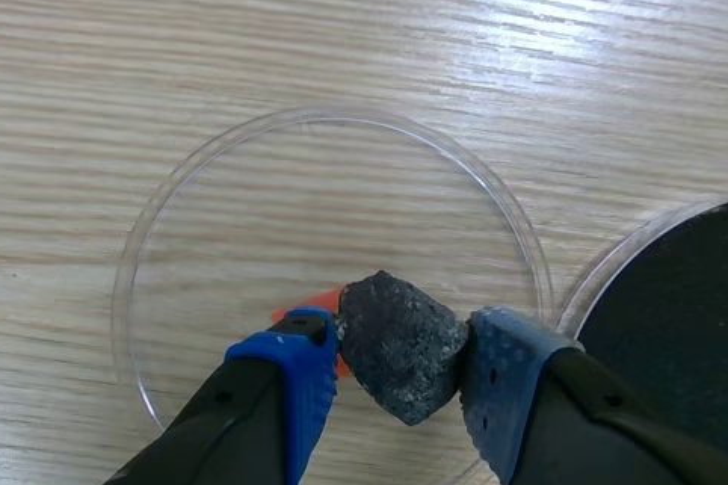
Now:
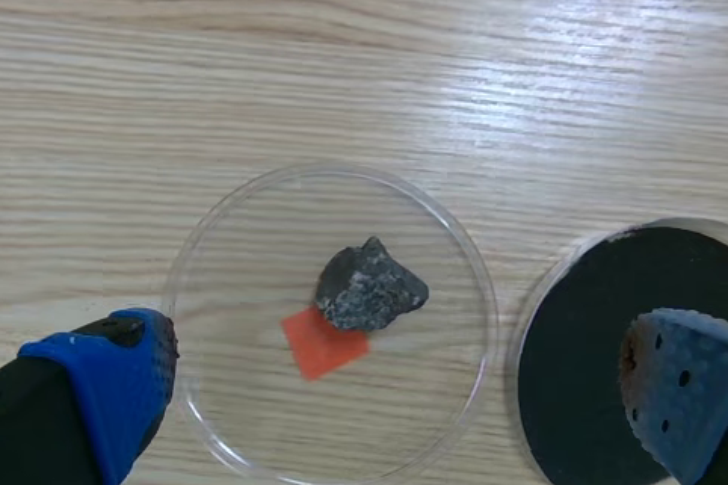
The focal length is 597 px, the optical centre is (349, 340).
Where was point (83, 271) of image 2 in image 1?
[2, 230]
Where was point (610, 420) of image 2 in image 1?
hidden
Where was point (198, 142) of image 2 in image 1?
[155, 59]
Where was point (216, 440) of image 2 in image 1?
hidden
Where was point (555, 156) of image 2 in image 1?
[636, 99]
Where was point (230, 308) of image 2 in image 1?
[196, 287]
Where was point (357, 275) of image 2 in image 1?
moved
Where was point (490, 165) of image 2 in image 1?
[549, 108]
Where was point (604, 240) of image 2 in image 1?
[691, 218]
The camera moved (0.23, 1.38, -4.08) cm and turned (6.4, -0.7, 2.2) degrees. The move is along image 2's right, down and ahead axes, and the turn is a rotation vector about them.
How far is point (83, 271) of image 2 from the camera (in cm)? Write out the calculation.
In image 1: (2, 230)
Lens distortion: small
Without the rotation = (2, 230) rotated by (-6.4, 0.7, -2.2) degrees = (13, 311)
Disparity in x = 13 - 83 = -70 px
Pixels from centre = 13 - 349 = -336 px
Depth = (focal length * move right - pixels from centre * move ahead) / disparity = (597 * 0.23 - (-336) * (-4.08)) / (-70) = (137.31 - 1370.88) / (-70) = -1233.57 / (-70) = 17.6 cm
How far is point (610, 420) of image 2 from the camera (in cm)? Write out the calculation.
In image 1: hidden, so can't triangulate
Depth by eye: about 17.6 cm
